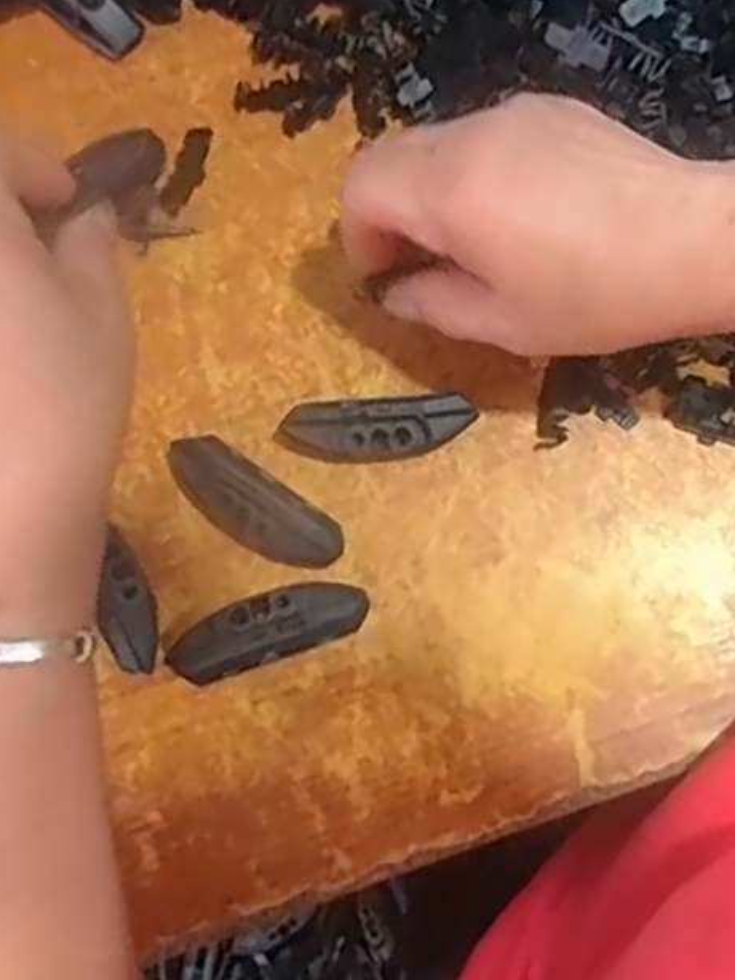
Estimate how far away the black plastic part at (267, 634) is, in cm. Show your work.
Edge pixels: (165, 664), (367, 595)
Real size ≈ 7.6 cm
Size in pixels = √((367 - 165)² + (664 - 595)²) = 213 px
Focal length ≈ 1000 px
Depth = focal length × real size / size in pixels = 1000 × 7.6 / 213 = 35.7 cm
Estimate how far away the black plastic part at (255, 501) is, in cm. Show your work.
Edge pixels: (169, 446), (334, 562)
Real size ≈ 7.4 cm
Size in pixels = √((334 - 169)² + (562 - 446)²) = 202 px
Depth = focal length × real size / size in pixels = 1000 × 7.4 / 202 = 36.6 cm
